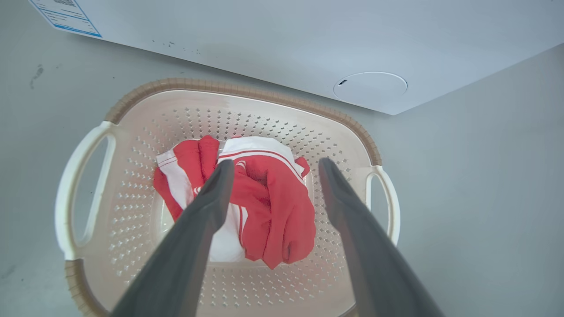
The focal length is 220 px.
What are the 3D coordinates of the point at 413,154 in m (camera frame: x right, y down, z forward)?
(0.302, 0.003, 0.489)

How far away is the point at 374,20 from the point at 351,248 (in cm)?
24.8

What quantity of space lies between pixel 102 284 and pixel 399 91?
0.450 m

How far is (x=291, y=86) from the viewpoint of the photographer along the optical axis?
392 millimetres

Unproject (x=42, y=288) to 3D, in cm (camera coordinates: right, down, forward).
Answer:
(-33.0, 18.7, 28.0)

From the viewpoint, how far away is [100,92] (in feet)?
1.131

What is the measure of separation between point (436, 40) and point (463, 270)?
511 millimetres

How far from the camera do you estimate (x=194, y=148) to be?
0.312 m

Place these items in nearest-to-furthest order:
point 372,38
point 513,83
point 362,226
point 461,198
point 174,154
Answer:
point 362,226 → point 372,38 → point 174,154 → point 461,198 → point 513,83

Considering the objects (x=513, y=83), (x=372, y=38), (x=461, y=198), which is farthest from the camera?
(x=513, y=83)

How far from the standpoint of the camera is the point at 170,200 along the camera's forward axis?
315mm

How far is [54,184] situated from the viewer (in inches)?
12.04

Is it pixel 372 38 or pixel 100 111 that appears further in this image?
pixel 100 111

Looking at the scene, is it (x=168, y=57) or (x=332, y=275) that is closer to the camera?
(x=332, y=275)

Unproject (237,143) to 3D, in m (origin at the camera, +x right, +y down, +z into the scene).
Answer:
(-0.062, -0.015, 0.318)

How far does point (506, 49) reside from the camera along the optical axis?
9.25 inches

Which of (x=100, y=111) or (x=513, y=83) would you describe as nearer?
(x=100, y=111)

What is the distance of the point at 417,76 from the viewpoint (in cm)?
31.2

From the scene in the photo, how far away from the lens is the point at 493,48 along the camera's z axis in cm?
23.8

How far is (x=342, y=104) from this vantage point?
1.464 ft

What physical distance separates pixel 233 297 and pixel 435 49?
1.273ft

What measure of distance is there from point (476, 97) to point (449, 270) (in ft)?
1.514

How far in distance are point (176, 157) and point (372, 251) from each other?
30.7 centimetres
